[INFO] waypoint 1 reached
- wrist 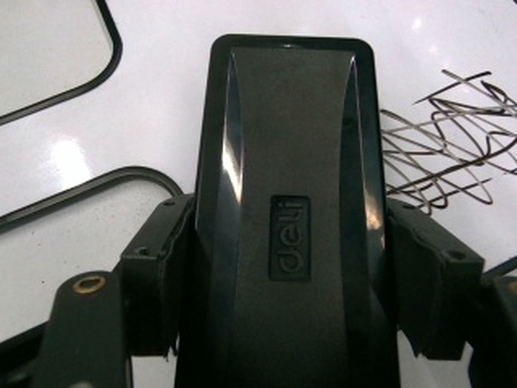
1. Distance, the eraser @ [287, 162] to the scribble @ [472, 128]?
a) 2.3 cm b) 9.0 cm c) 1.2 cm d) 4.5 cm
b
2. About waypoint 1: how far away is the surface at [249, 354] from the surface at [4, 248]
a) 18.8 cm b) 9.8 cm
b
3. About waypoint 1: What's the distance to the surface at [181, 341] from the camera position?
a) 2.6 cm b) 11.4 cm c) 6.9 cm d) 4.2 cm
c
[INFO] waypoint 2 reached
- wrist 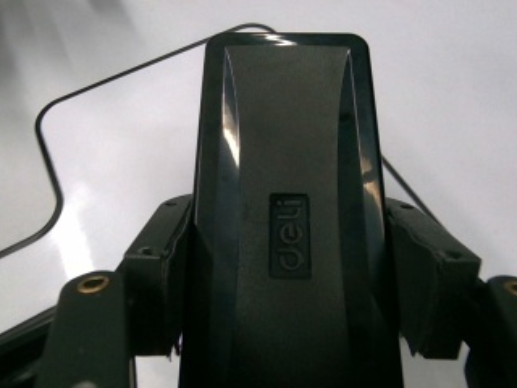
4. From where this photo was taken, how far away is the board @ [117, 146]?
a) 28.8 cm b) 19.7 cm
b
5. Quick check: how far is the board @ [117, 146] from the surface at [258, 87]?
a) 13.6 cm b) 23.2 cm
a
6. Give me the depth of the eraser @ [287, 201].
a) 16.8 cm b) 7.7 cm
b
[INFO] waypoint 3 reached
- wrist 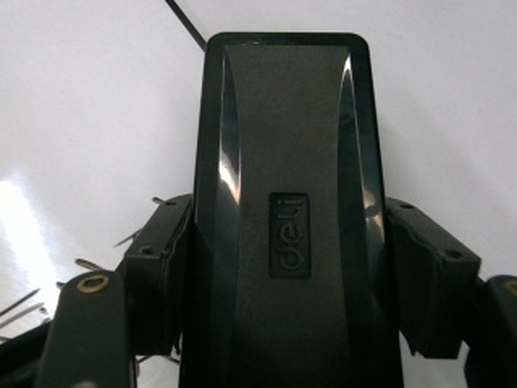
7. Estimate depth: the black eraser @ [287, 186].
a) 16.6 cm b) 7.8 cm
b
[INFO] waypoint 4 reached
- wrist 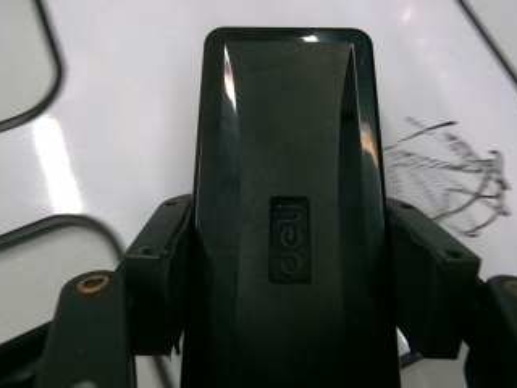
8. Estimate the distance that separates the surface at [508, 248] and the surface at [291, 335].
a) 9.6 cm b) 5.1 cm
a
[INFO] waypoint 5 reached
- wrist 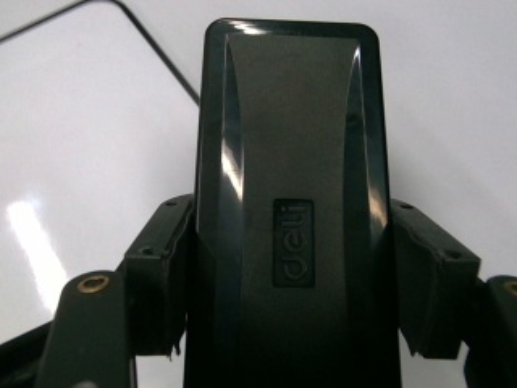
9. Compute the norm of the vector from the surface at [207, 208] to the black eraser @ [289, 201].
1.8 cm
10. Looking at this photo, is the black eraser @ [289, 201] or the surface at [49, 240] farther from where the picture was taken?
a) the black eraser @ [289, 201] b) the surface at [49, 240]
b
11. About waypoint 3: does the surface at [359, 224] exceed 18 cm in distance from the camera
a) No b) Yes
a
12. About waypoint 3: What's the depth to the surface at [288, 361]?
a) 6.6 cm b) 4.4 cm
a
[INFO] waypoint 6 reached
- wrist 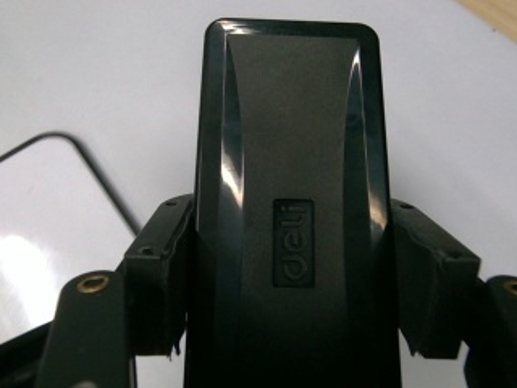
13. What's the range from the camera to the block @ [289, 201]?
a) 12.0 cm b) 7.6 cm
b
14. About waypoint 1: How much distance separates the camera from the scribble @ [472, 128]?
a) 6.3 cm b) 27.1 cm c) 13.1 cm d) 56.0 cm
c
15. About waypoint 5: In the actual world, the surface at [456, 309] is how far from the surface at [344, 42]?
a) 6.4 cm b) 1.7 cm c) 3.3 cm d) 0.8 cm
a
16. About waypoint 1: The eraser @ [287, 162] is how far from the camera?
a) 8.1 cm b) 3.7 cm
a
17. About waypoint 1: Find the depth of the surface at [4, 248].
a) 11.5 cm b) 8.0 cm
a
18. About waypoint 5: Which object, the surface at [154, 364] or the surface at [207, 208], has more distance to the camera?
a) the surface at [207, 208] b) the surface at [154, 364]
b
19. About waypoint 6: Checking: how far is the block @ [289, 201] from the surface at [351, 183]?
1.4 cm
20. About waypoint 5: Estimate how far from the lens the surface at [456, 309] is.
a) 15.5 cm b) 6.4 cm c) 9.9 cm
b
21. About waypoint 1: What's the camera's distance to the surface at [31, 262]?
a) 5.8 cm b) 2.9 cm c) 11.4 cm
c
